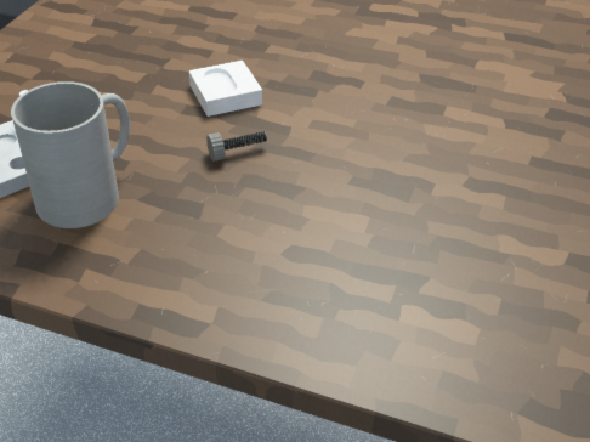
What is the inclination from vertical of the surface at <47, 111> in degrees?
About 0°
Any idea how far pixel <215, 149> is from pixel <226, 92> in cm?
About 12 centimetres
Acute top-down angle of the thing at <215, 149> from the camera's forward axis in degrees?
About 68°
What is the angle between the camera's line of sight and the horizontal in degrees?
About 42°
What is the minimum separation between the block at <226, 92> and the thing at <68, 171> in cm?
About 12 centimetres
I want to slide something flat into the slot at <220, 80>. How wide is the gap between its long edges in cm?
About 3 centimetres
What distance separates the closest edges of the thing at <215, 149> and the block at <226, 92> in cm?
About 6 centimetres
